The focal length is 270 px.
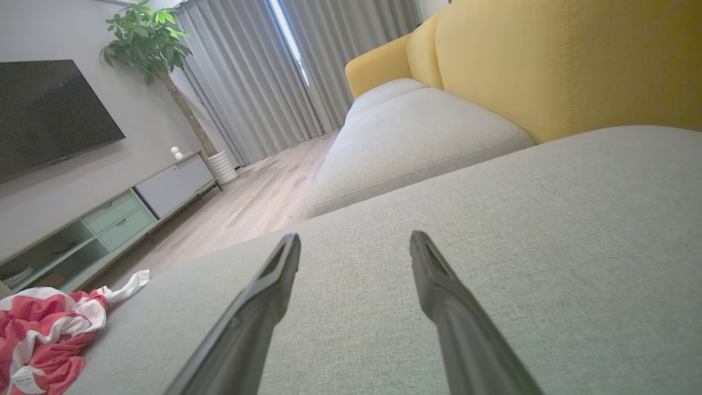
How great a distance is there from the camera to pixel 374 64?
2.52 metres

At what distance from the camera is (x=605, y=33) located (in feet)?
1.34

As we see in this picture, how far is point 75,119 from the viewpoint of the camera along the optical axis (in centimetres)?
203.1

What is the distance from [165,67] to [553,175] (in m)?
3.78

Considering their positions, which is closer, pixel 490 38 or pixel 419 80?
pixel 490 38

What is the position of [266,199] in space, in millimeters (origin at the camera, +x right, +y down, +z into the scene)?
(-664, -154, 2121)

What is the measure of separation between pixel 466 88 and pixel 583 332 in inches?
41.10

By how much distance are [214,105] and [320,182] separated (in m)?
3.79

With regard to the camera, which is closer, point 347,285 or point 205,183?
point 347,285

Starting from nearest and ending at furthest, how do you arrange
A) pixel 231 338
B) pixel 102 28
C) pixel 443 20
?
1. pixel 231 338
2. pixel 443 20
3. pixel 102 28

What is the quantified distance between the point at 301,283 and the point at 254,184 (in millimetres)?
2653

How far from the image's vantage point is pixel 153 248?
2163 mm

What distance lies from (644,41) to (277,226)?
150.0 centimetres

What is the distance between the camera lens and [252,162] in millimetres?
4064

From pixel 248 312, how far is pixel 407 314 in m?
0.18

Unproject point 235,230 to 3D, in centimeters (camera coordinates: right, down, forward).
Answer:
(-76.7, 7.7, 177.8)

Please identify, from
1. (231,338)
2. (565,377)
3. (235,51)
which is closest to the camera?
(231,338)

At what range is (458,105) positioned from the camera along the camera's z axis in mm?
851

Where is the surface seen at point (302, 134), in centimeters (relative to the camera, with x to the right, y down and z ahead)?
(-68.6, -119.5, 379.4)

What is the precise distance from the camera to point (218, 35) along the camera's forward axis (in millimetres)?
3296

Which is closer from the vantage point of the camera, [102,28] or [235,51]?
[102,28]

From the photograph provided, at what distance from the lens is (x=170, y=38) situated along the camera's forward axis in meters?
2.67

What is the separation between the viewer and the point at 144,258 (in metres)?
2.03
